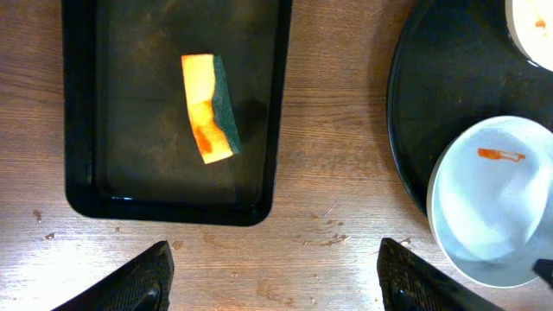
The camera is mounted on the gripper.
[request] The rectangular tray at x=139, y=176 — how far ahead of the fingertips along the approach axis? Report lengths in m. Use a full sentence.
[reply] The gripper's remaining advance to be level with the rectangular tray at x=139, y=176 is 0.180 metres.
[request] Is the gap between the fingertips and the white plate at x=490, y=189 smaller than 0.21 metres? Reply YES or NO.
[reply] NO
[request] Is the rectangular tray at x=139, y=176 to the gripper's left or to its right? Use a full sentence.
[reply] From the hand's current position, the rectangular tray at x=139, y=176 is to the left.
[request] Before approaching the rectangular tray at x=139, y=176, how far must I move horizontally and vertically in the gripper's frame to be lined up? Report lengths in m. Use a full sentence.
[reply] In gripper coordinates, pointing the fingers straight at the rectangular tray at x=139, y=176 calls for a shift of 0.143 metres left and 0.075 metres down.
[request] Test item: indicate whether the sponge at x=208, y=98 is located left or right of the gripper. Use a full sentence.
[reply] The side of the gripper that the sponge at x=208, y=98 is on is the left.
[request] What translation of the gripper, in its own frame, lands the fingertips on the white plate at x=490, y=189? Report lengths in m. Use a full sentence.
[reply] The fingertips will meet the white plate at x=490, y=189 after a gripper-frame move of 0.252 metres right, 0.108 metres down and 0.207 metres forward.
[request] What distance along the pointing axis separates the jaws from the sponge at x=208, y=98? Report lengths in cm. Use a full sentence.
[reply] The along-axis distance from the fingertips to the sponge at x=208, y=98 works out to 16.8 centimetres.
